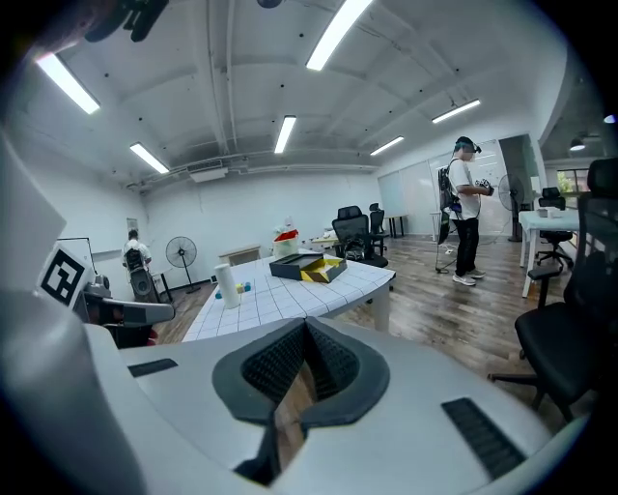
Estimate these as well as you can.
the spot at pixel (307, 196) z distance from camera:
14.9 ft
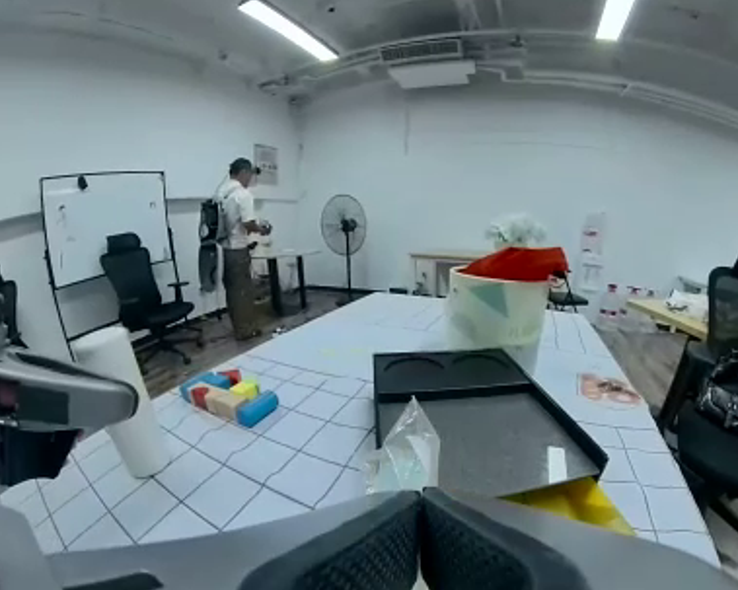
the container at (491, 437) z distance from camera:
0.8 ft
